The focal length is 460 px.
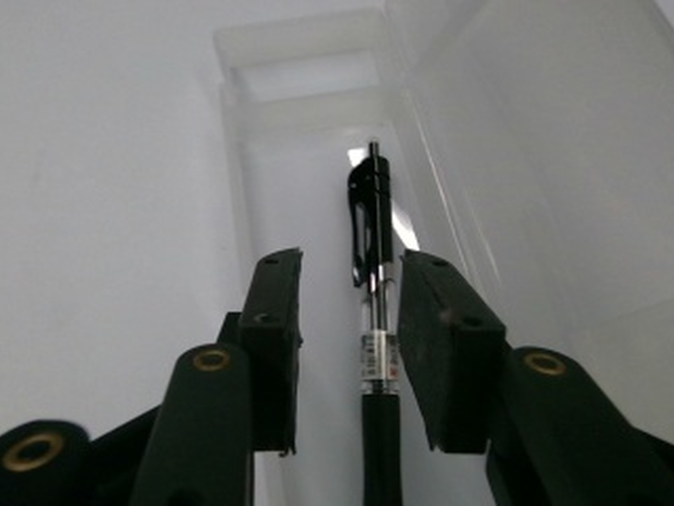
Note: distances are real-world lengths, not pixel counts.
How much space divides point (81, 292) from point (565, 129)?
20.2 cm

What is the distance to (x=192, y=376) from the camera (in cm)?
6.4

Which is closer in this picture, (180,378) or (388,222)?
(180,378)

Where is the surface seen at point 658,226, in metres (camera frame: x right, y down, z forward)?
(0.120, -0.010, 0.180)

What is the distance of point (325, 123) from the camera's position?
0.193 m

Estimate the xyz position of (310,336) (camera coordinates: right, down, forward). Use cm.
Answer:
(-0.9, 2.9, 15.7)

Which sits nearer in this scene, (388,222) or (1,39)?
(388,222)

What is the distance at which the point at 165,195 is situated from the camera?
177 millimetres

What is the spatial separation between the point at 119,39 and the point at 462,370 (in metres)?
0.221

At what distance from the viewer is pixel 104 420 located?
14.3cm

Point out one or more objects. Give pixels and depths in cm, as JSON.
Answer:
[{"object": "black pen", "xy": [369, 254], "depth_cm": 16.0}]

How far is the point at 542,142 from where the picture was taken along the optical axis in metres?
0.193

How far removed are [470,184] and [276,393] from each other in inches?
5.35

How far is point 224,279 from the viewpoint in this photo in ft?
0.539

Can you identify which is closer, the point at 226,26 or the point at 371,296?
the point at 371,296

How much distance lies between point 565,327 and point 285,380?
125 millimetres

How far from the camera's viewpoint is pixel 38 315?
0.156 m

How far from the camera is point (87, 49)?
206 millimetres
